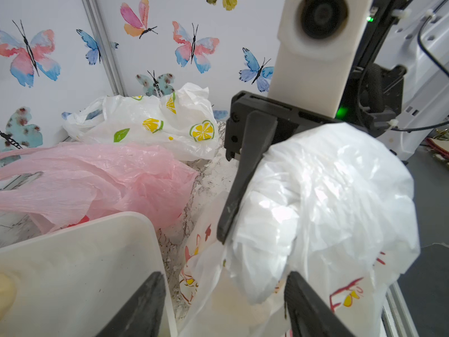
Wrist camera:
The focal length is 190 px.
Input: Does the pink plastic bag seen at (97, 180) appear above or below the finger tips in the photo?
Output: Above.
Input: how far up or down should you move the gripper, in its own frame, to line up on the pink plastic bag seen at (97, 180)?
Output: Down: 5.2 cm.
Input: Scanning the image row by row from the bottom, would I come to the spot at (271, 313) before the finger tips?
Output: Yes.
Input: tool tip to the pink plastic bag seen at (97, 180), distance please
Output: 27.0 cm.
